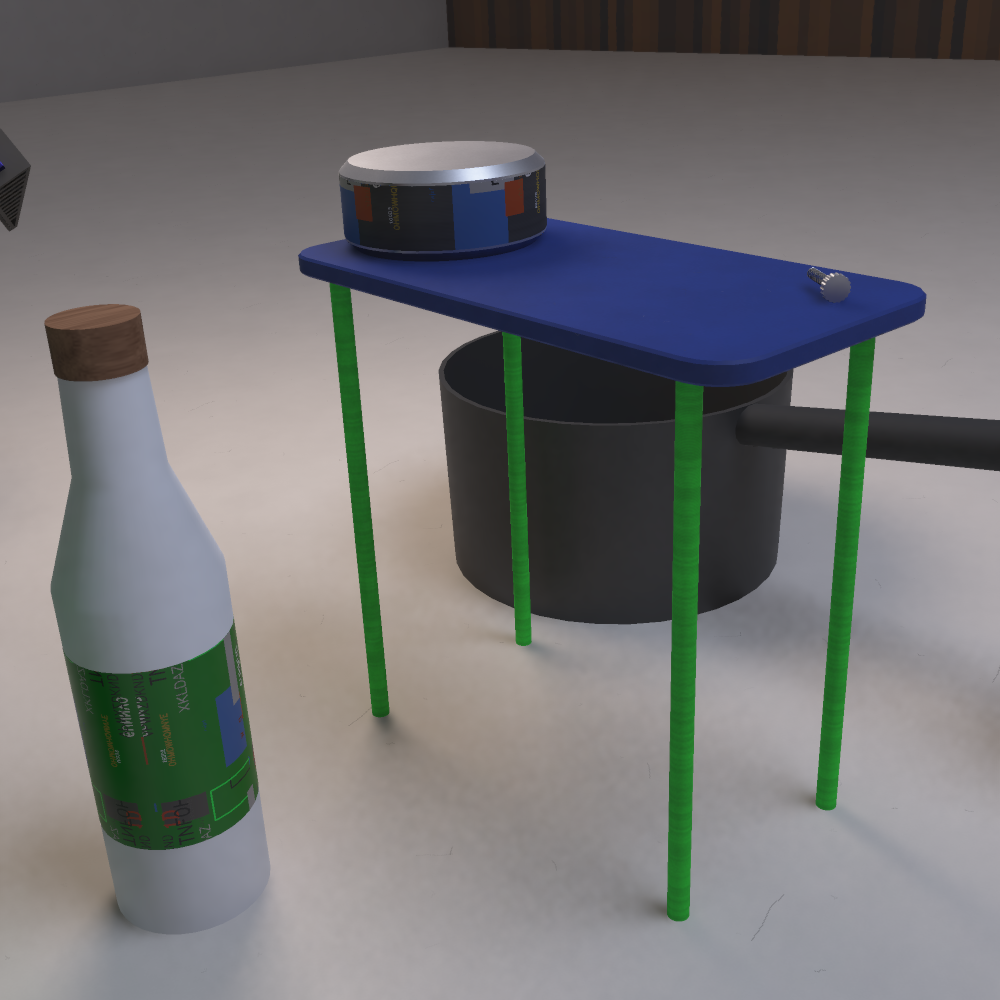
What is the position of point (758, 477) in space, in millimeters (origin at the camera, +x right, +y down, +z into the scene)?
(138, -12, 662)

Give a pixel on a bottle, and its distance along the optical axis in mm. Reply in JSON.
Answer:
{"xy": [150, 645], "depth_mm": 418}

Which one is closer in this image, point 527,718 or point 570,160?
point 527,718

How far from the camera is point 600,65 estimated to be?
3.645 metres

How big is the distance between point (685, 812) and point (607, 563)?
0.729ft

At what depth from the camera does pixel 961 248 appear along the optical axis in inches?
55.27

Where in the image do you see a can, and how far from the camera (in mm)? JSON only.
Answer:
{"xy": [443, 200], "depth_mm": 476}

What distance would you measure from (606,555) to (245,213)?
1.280 m

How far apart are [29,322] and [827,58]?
2.884 meters

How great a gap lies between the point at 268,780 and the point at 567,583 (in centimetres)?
19.4

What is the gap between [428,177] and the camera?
474 mm

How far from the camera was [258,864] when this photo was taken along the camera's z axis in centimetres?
48.1

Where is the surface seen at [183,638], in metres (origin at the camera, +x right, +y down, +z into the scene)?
(-0.108, 0.047, 0.423)

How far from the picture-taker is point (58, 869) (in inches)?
19.85

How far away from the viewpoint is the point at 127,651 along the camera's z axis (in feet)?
1.369

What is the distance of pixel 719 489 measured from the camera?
0.644 meters

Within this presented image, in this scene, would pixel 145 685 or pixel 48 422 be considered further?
pixel 48 422

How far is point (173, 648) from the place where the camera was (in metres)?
0.422

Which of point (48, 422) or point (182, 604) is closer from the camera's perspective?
point (182, 604)
